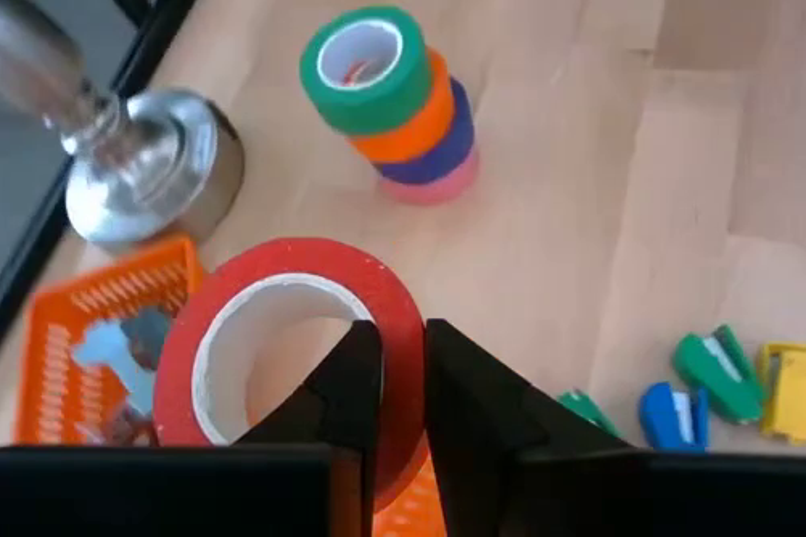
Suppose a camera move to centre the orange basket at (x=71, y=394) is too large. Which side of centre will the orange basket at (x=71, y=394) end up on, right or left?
right
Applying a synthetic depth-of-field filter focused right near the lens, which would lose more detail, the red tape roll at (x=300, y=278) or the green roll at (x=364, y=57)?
the green roll
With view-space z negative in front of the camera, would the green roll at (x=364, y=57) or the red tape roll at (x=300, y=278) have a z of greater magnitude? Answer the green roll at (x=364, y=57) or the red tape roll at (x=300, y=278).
the green roll
